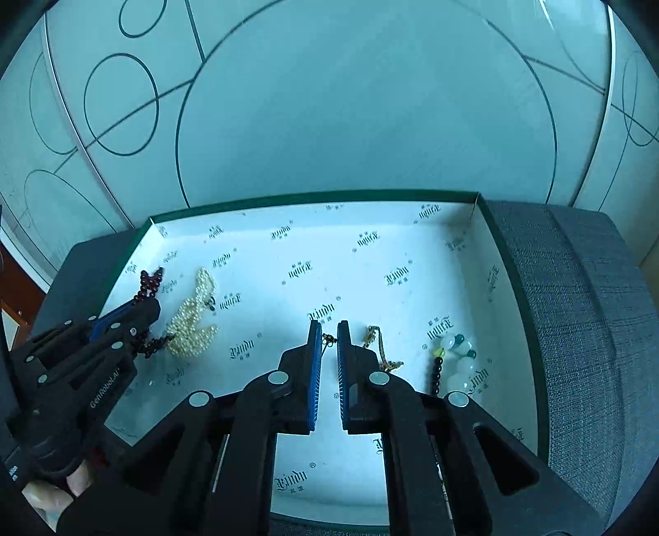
Pick the farther one: point (180,399) or point (130,178). Reply in plain English. I'd go with point (130,178).
Would point (364,158) be farther from the viewpoint than point (529,271)? yes
What is the distance between the camera and point (526,300) (cm)? Reply in plain English. Approximately 11.3 cm.
what depth is point (517,287) at
Use cm. Reply in plain English. It's about 12.2 cm away.
